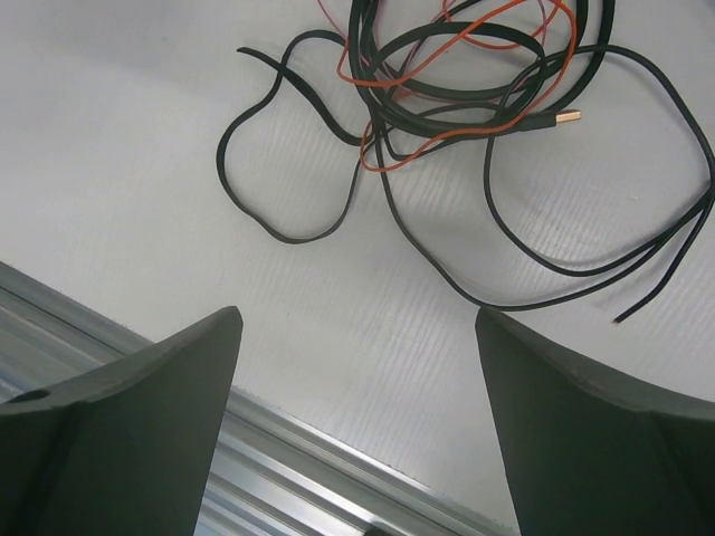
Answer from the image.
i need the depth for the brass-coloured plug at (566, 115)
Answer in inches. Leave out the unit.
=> 9.3
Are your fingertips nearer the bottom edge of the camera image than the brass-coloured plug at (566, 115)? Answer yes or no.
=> Yes
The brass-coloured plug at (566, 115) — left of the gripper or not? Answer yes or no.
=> No
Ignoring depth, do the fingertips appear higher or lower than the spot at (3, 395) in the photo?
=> Higher
